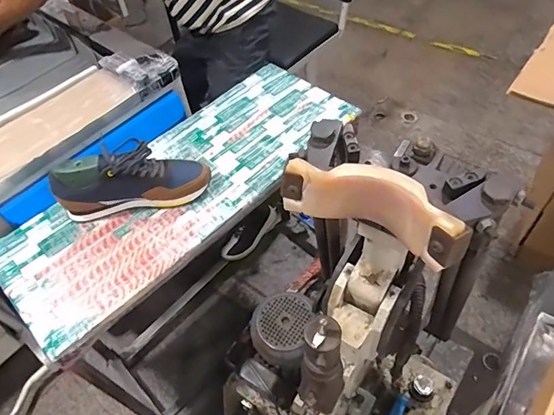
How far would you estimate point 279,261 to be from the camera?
1.62 meters

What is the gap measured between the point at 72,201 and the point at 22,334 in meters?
0.82

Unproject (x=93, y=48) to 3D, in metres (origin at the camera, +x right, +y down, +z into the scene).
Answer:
(-0.544, -0.472, 1.241)

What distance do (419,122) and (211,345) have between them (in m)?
1.40

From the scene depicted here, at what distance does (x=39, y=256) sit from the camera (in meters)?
0.84

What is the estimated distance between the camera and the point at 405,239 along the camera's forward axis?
0.47 meters

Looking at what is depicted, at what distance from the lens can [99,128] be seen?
1.02m

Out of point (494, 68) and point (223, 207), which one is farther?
point (494, 68)

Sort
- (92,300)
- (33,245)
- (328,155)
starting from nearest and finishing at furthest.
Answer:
(328,155) < (92,300) < (33,245)

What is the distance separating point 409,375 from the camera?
1.09 m

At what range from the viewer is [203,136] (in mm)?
1037

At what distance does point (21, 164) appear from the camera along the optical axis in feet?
3.00

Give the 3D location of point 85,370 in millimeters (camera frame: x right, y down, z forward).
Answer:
(-381, 326, 836)

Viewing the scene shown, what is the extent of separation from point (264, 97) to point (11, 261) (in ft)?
2.25

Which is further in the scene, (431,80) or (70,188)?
(431,80)

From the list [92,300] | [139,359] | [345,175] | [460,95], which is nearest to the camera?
[345,175]

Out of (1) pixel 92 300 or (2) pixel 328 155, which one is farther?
(1) pixel 92 300

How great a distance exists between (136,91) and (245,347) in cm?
77.8

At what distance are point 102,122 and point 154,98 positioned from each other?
143 millimetres

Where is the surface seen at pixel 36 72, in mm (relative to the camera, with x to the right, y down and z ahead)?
(-703, -394, 1226)

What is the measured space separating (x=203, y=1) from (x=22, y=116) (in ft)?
1.90

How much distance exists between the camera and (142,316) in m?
1.53

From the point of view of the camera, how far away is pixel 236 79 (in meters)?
1.19
